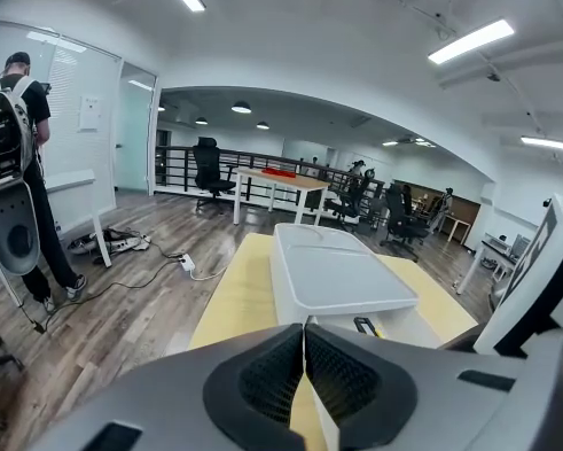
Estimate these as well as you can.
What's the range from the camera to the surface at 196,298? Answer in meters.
1.074 m
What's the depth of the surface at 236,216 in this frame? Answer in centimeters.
225.7 cm
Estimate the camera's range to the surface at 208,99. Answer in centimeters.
390.9 cm
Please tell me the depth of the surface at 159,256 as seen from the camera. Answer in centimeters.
142.8 cm
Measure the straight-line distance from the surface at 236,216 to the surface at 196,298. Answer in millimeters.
1331 mm
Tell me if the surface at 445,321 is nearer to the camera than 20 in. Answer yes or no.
yes
